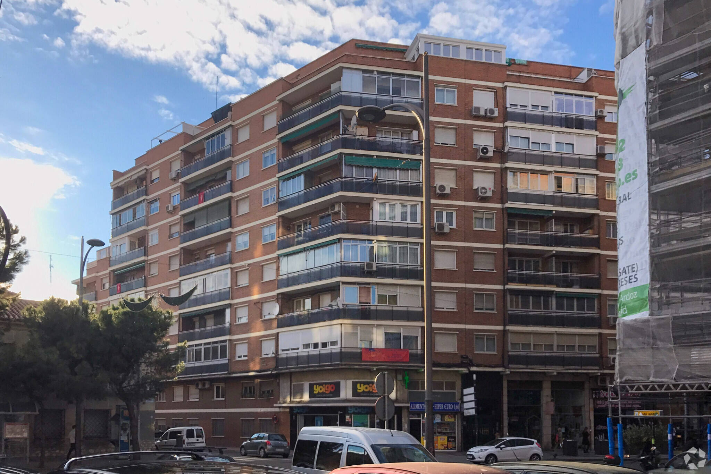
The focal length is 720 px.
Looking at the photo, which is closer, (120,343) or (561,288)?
(120,343)

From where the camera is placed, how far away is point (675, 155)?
22.9m

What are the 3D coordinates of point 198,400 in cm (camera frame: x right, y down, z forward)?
(-1112, 1158, 5116)

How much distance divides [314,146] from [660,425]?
78.9 feet

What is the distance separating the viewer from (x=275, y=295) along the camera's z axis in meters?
44.9

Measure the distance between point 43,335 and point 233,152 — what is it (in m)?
23.6

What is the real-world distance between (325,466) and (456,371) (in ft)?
101

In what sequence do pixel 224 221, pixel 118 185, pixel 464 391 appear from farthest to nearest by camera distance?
pixel 118 185, pixel 224 221, pixel 464 391

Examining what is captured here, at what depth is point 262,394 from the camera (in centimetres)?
4550

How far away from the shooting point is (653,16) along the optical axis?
76.5 ft

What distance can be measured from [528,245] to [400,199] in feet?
27.4

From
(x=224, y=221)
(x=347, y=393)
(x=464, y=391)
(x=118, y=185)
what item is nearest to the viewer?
(x=464, y=391)

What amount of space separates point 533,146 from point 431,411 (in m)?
31.5

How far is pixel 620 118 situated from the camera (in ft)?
82.0

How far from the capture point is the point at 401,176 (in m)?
42.2

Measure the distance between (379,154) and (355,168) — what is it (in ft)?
5.36

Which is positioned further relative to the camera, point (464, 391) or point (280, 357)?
point (280, 357)

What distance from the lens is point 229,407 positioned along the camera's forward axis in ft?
157

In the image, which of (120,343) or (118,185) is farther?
(118,185)

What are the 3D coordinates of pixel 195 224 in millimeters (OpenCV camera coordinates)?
(-11871, -943, 53906)

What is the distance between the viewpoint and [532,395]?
4266 centimetres

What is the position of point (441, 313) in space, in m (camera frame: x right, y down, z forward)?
(4.90, 4.38, 41.47)

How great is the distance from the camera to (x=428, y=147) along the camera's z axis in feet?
53.3
